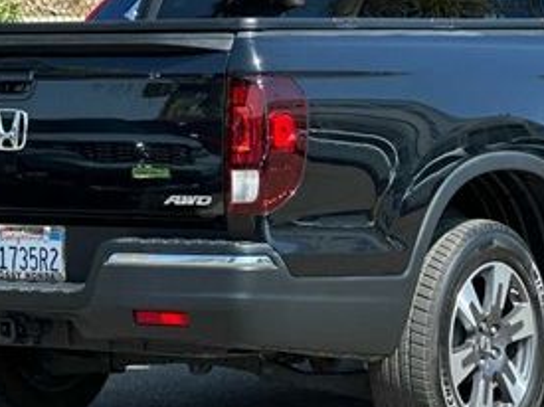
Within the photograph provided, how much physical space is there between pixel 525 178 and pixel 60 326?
170 centimetres

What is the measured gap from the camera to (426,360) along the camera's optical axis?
7428mm

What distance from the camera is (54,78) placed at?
7.38m

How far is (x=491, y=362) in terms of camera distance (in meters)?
7.79

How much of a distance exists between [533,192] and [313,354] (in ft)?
4.06

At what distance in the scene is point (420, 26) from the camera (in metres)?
7.62

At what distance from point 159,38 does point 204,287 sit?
0.78 metres

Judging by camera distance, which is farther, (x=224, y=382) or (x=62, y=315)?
(x=224, y=382)

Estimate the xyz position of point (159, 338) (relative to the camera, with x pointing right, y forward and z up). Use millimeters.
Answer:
(-340, 7160, -409)

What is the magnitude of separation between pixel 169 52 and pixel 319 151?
0.54 m

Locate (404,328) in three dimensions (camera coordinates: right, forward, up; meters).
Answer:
(0.41, 7.40, -0.39)

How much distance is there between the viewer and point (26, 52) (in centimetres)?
742

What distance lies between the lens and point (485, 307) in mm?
7773

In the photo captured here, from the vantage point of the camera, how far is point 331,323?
7181 millimetres

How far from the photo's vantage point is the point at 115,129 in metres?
7.25

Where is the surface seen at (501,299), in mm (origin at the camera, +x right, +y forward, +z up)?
(761, 7822, -318)

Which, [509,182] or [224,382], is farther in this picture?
[224,382]

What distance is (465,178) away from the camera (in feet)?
24.8

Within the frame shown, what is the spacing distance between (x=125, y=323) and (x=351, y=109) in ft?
3.10

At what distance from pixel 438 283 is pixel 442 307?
0.08 meters

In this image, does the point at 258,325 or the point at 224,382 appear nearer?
the point at 258,325
